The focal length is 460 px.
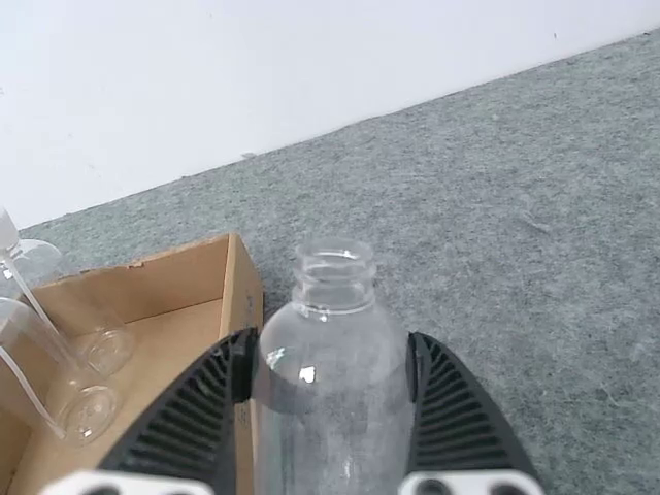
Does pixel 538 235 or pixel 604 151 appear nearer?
pixel 538 235

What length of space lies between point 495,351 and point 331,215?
0.175 meters

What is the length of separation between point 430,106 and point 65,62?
334 millimetres

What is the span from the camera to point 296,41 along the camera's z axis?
0.421 metres

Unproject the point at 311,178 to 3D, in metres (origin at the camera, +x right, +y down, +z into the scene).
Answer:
(-0.025, -0.064, 0.424)

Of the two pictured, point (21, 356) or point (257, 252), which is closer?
point (21, 356)

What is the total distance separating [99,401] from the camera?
0.287 meters

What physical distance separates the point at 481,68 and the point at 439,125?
86mm

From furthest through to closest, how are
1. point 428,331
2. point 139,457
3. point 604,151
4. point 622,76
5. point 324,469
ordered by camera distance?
1. point 622,76
2. point 604,151
3. point 428,331
4. point 324,469
5. point 139,457

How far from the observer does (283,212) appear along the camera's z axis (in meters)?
0.395

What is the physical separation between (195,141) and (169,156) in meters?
0.030

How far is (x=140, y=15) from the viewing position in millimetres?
385

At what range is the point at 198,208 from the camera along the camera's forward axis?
0.431 meters

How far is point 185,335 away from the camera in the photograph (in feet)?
1.025

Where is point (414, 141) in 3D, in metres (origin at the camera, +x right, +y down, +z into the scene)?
(0.069, -0.098, 0.429)

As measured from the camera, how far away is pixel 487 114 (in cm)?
43.3

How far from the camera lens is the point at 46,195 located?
0.465 m
